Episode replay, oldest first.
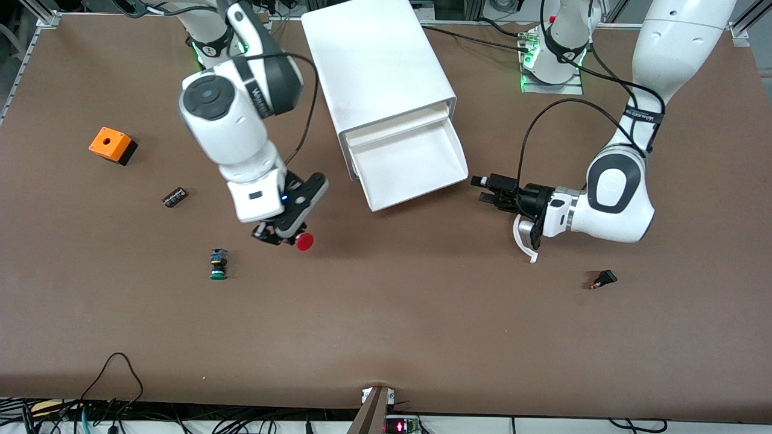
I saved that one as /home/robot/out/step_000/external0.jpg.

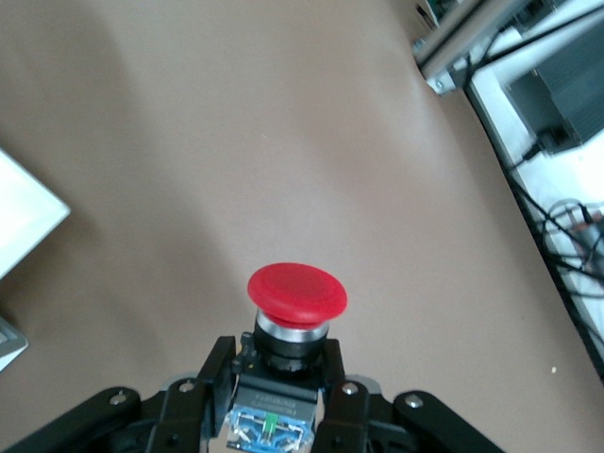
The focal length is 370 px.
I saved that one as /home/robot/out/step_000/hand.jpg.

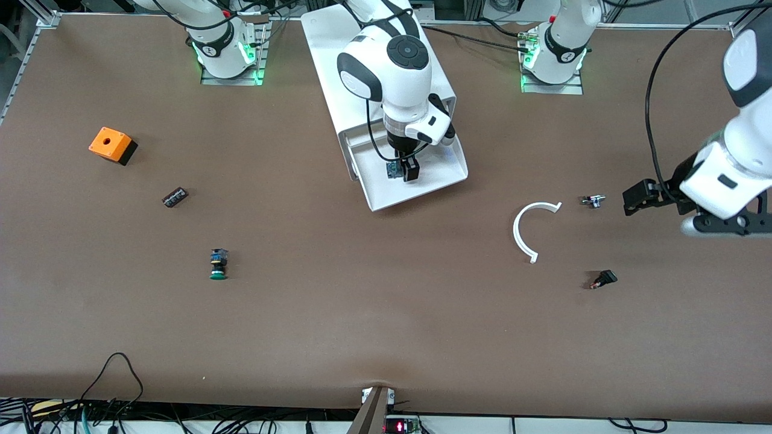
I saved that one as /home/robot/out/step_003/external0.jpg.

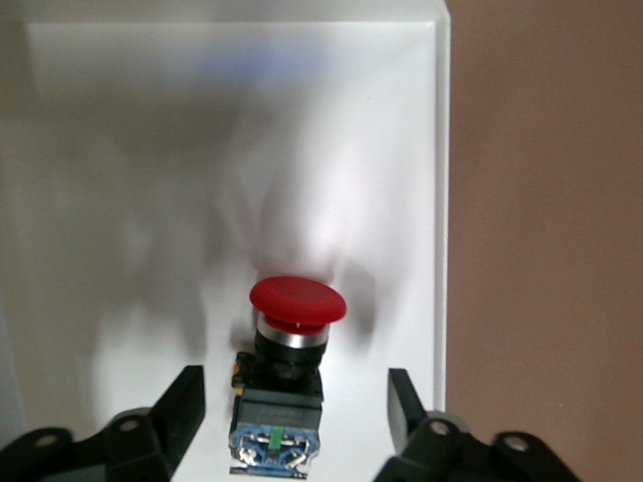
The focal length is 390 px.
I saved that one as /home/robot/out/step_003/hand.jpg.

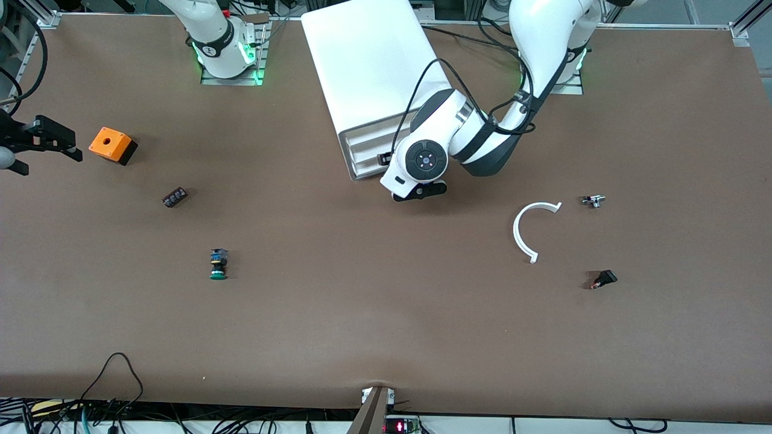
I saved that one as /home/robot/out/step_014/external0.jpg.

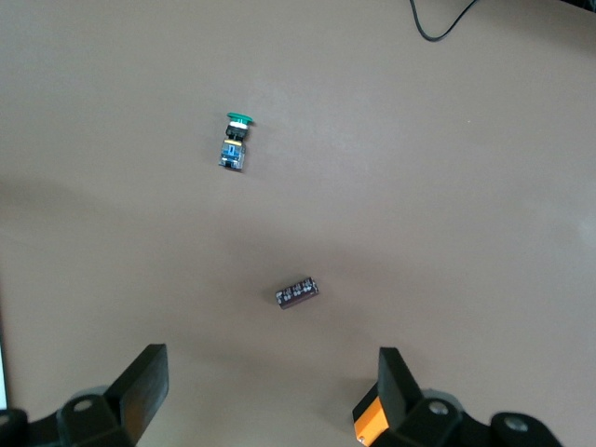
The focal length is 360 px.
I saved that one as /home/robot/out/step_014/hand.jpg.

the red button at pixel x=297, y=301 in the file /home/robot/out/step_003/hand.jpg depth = 15.0 cm
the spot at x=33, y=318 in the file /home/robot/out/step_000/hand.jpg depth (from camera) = 38.5 cm
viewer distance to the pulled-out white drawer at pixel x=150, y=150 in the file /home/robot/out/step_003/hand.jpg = 16.1 cm
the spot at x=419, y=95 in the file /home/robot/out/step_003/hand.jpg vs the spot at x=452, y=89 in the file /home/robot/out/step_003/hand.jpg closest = The spot at x=419, y=95 in the file /home/robot/out/step_003/hand.jpg
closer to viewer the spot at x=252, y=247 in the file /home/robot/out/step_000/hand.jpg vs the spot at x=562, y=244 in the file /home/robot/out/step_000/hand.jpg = The spot at x=252, y=247 in the file /home/robot/out/step_000/hand.jpg
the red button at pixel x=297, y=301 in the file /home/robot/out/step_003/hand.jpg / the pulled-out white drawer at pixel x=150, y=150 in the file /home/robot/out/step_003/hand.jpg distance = 8.8 cm
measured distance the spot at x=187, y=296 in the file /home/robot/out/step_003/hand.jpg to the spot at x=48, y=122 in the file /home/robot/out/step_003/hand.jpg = 9.0 cm
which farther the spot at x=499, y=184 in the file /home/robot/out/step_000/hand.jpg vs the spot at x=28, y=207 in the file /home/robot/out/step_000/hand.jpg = The spot at x=499, y=184 in the file /home/robot/out/step_000/hand.jpg
